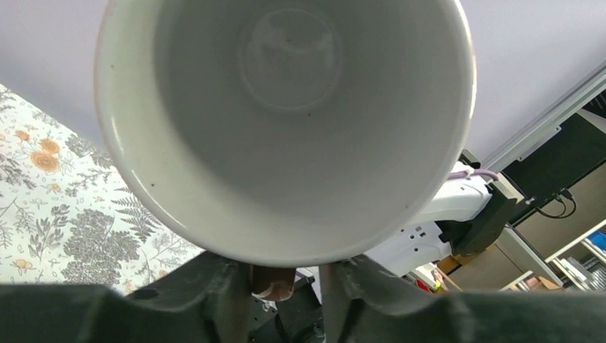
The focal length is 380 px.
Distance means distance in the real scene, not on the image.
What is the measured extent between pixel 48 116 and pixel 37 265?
1.009 feet

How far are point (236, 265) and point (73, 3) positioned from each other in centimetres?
71.3

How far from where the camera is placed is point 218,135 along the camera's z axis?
0.126 m

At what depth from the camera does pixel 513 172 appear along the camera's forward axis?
0.976m

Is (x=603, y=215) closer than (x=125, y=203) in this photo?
No

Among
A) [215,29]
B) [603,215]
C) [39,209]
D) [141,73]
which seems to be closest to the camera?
[141,73]

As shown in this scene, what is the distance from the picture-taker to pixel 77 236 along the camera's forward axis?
500 millimetres

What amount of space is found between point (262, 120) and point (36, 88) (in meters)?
0.711

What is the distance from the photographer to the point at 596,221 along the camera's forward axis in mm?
3850

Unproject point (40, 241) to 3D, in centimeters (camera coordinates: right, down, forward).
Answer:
(-32.6, 8.7, 45.5)

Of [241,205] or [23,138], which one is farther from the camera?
[23,138]

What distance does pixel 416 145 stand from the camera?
0.336 ft

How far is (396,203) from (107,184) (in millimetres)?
625

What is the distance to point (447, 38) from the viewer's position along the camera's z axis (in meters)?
0.085

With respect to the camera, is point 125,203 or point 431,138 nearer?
point 431,138

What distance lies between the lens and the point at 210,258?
97mm

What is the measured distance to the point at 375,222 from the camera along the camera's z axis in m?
0.099

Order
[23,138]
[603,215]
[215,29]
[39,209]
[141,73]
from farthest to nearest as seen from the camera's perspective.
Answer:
[603,215]
[23,138]
[39,209]
[215,29]
[141,73]

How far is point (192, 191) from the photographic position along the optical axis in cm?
10.5

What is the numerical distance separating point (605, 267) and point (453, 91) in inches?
177.95

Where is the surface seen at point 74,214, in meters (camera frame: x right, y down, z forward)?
(-0.324, 0.061, 0.522)

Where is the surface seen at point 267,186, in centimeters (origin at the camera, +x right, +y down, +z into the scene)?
(-1.2, 0.5, 12.2)

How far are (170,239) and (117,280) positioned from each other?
0.462 feet
